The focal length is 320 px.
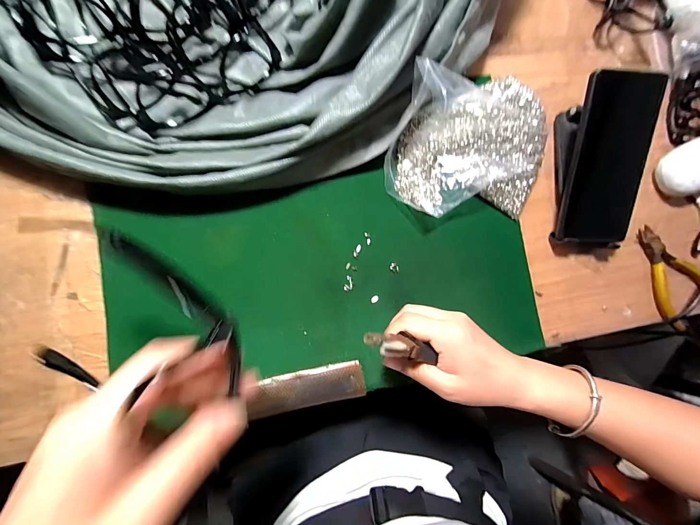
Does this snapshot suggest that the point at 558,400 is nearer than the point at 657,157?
Yes

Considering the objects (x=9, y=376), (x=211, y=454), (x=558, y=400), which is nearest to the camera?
(x=211, y=454)

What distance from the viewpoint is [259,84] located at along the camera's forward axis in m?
0.32

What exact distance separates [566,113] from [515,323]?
0.801 feet

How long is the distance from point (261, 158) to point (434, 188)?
174mm

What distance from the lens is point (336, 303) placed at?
1.066 ft

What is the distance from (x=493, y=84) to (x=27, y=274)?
1.563 feet

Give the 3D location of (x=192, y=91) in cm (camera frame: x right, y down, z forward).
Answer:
(-15.0, -16.3, 31.0)

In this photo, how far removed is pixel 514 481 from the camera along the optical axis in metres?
1.20

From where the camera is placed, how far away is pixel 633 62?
1.309ft

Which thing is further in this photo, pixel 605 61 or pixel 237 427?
pixel 605 61

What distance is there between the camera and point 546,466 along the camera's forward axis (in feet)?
3.61

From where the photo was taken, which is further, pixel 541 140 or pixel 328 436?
pixel 328 436

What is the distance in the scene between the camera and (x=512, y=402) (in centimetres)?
24.3

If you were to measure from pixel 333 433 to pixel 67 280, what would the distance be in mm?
311

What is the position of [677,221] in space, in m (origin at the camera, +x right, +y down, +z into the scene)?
(0.386, -0.048, 0.383)

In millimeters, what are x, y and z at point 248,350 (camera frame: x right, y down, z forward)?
(-96, 84, 309)

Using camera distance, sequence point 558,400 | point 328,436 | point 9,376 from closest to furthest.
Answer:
point 558,400 → point 9,376 → point 328,436

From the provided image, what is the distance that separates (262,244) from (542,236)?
0.30m

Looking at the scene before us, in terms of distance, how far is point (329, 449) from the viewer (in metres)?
0.37

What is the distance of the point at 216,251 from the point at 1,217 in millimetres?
190

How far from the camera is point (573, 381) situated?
255mm

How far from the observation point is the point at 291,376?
31.0 cm
